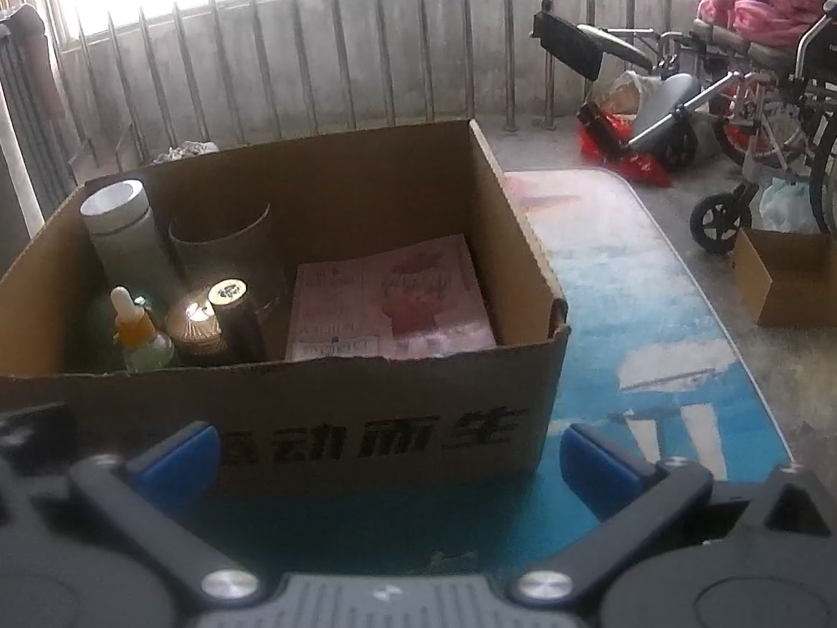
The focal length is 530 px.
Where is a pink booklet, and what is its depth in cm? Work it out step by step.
Location: (387, 302)
Edge pixels: (290, 318), (481, 291)
Size in pixels = √((481 − 290)² + (318 − 291)²) = 193 px
Physical size ≈ 13.1 cm
Distance from the camera = focal length × physical size ÷ size in pixels = 530 × 13.1 ÷ 193 = 36.0 cm
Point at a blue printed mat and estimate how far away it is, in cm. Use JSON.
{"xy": [652, 324], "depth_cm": 34.1}
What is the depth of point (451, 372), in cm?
18.6
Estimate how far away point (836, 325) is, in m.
0.976
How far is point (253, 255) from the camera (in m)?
0.340
